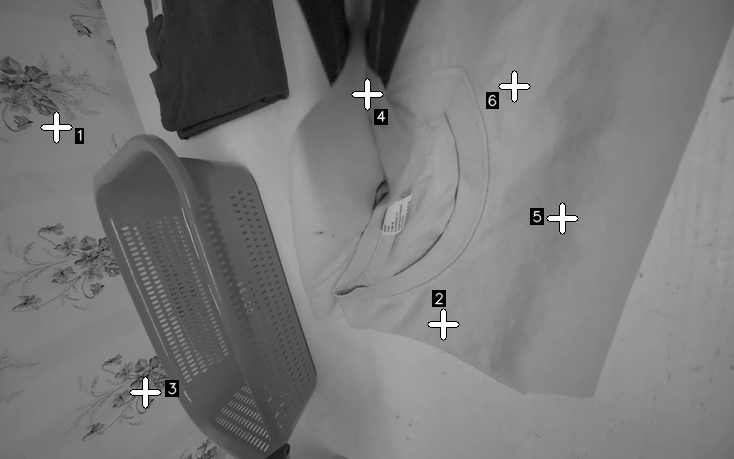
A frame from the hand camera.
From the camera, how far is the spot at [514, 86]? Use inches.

About 6.1in.

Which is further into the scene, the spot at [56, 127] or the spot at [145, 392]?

The spot at [145, 392].

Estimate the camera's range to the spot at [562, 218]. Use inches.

About 6.3in.

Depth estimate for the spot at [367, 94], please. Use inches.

About 3.4in.

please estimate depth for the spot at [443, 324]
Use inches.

About 8.9in.

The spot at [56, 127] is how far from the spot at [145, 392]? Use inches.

About 16.5in.

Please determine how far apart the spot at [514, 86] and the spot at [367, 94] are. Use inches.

About 4.5in.

